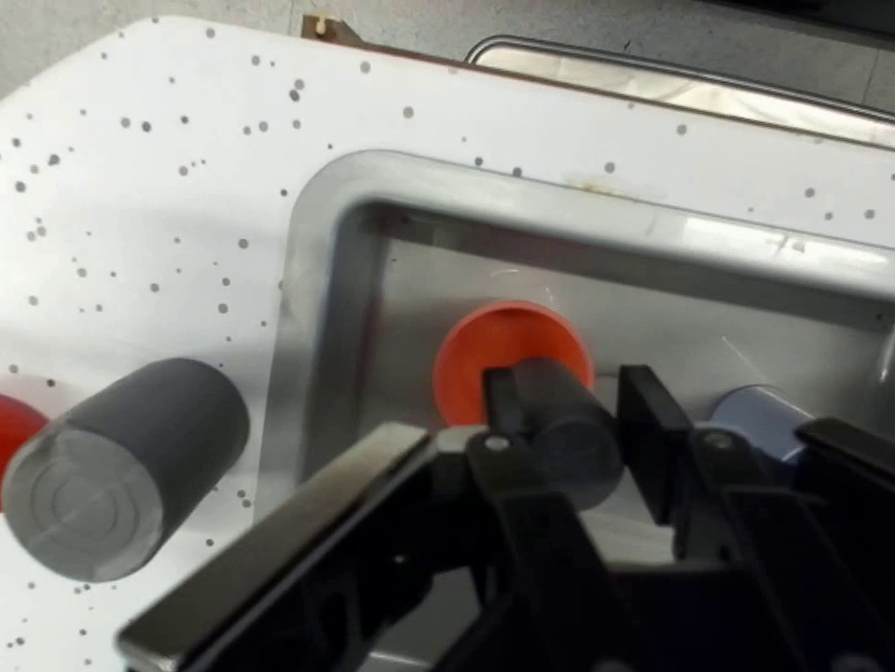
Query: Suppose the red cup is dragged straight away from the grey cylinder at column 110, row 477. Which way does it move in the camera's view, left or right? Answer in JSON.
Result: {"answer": "right"}
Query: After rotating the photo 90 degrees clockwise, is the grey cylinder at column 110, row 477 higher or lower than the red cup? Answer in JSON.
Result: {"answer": "higher"}
